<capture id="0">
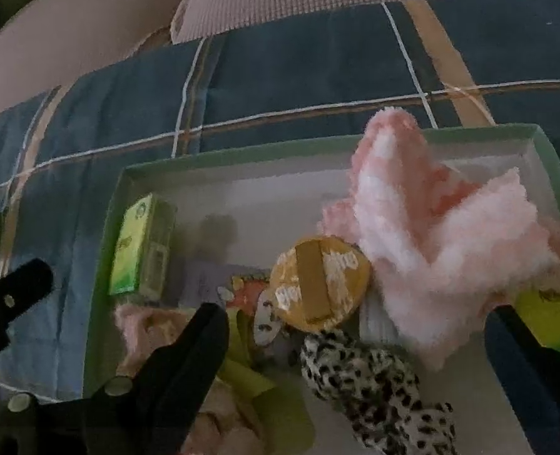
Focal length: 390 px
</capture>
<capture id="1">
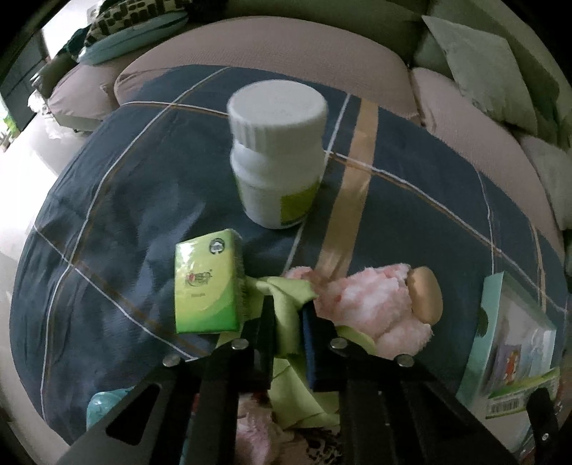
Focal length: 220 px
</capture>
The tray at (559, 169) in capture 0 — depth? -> 7.1 in
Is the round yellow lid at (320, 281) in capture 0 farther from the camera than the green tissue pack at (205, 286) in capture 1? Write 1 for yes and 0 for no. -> 1
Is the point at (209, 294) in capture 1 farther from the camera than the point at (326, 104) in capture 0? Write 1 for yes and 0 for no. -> 0
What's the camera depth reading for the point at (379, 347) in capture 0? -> 6.7 in
